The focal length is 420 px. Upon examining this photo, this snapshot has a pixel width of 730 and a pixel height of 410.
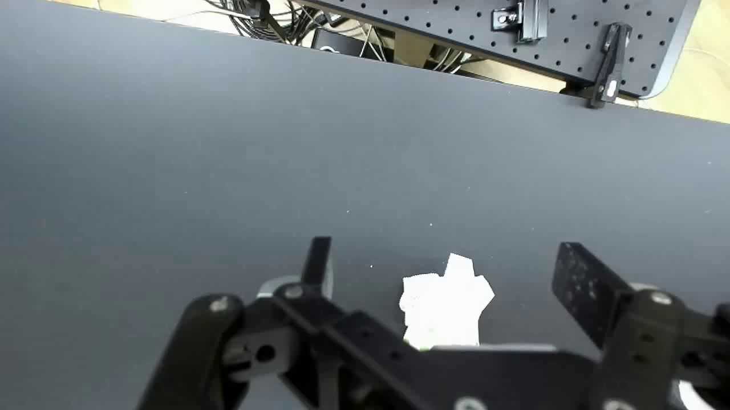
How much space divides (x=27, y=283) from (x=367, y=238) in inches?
20.87

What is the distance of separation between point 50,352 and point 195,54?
520 millimetres

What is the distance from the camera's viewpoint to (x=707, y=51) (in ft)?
4.582

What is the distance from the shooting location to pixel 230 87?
587mm

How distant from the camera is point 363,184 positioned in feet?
1.963

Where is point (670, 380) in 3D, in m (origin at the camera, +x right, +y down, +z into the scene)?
(0.058, 0.033, 0.080)

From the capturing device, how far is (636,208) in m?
0.586

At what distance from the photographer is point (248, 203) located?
610 mm

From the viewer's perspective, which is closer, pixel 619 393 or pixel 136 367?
pixel 619 393

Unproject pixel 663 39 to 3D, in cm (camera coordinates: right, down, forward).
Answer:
(41.9, -23.8, 59.2)

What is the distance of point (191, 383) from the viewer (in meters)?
0.081

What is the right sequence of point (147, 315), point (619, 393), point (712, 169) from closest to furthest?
point (619, 393) < point (712, 169) < point (147, 315)

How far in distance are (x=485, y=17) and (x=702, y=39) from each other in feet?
4.146

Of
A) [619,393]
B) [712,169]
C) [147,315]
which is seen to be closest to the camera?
[619,393]

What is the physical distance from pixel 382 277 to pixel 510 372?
1.750ft

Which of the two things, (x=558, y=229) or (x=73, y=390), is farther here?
(x=73, y=390)

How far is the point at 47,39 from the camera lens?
587mm

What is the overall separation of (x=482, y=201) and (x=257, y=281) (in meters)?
0.351

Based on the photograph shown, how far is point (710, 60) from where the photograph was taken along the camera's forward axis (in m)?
1.399

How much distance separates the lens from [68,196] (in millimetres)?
621

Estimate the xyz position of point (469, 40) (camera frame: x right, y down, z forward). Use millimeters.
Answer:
(148, -244, 610)

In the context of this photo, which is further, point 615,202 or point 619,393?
point 615,202

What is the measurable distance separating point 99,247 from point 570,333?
2.342ft
